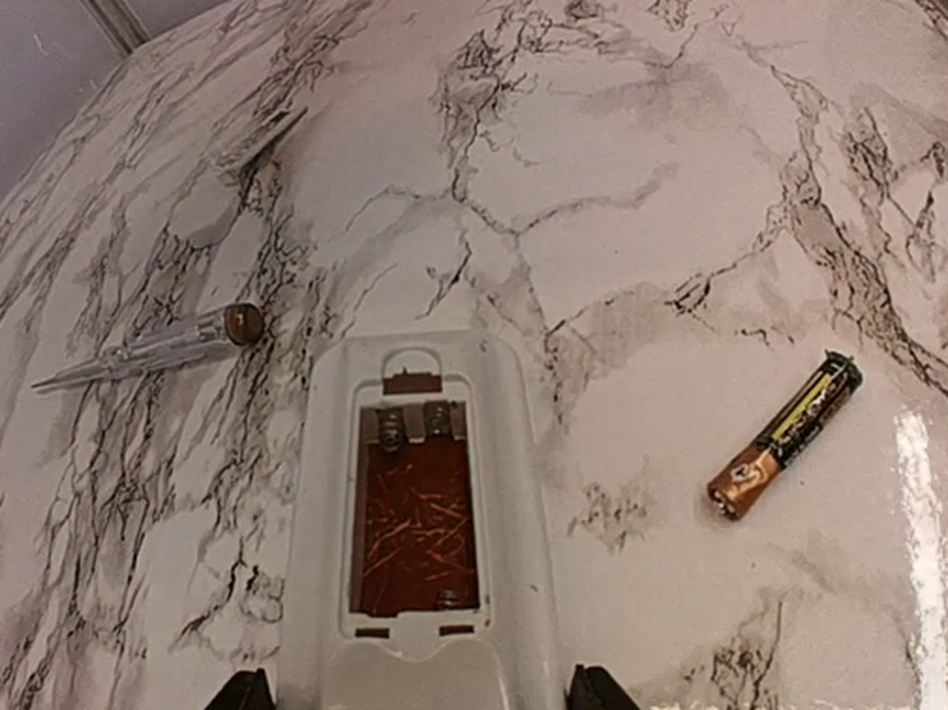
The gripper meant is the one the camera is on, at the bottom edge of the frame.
fingertip line-up move for the battery: 3.0 in to the right / 1.3 in up
forward distance from the fingertips along the tool axis to the battery: 1.3 in
